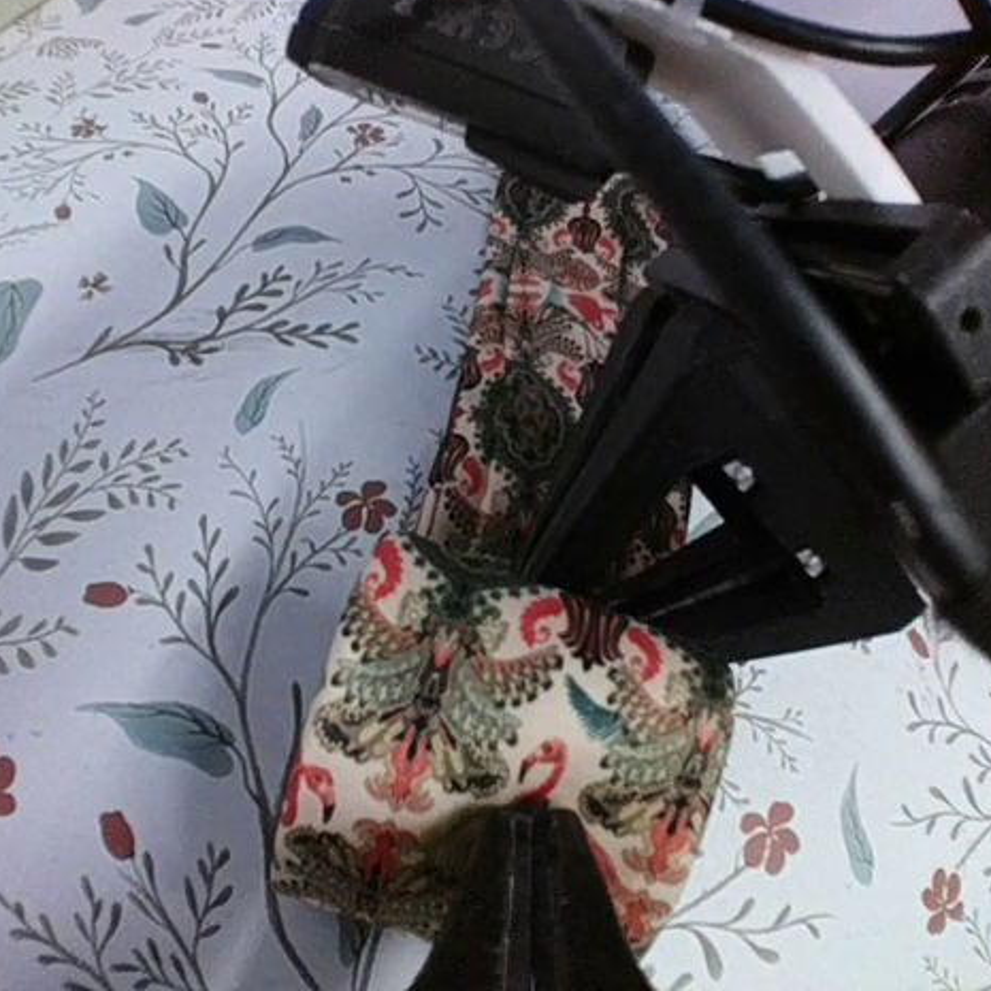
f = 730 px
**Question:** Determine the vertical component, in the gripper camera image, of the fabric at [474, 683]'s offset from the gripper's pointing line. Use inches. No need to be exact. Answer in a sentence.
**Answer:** Shift 1 inch up to line up.

